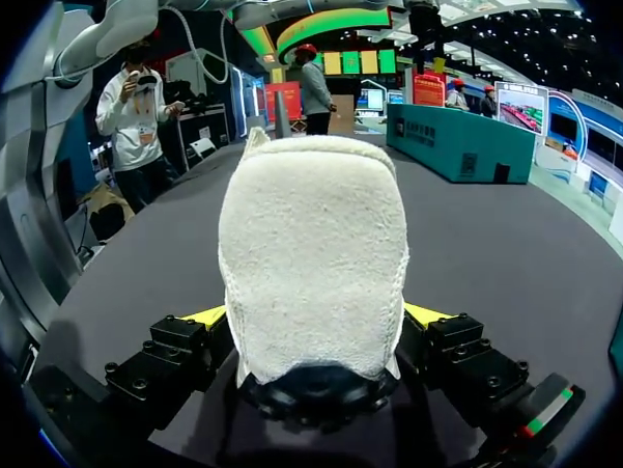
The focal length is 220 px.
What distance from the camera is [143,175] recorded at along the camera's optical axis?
0.968 metres

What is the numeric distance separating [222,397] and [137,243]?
0.261m

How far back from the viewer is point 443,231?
221mm

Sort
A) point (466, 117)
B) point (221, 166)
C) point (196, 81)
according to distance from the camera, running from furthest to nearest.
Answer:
point (196, 81), point (221, 166), point (466, 117)

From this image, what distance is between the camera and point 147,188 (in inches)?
39.95

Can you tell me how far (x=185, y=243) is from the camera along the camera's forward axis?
0.237 metres

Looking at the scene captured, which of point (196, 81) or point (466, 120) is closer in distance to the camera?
point (466, 120)

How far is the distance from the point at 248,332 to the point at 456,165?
0.426 meters

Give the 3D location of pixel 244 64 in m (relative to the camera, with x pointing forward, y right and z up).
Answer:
(4.938, -2.065, 5.039)

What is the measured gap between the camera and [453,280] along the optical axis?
159mm

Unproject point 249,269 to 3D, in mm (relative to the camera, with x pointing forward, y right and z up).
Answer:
(50, -15, -8)

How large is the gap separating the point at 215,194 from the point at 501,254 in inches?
17.19

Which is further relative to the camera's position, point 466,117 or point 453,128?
point 453,128

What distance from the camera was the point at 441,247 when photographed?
199mm

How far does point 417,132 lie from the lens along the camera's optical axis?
440 mm

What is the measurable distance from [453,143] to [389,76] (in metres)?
7.045

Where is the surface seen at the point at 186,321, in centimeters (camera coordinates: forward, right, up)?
(7.8, -5.4, -3.8)

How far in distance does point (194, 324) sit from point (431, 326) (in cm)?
9.6

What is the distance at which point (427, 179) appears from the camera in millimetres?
366

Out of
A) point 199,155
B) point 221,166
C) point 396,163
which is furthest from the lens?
point 199,155

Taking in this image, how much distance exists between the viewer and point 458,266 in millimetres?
173
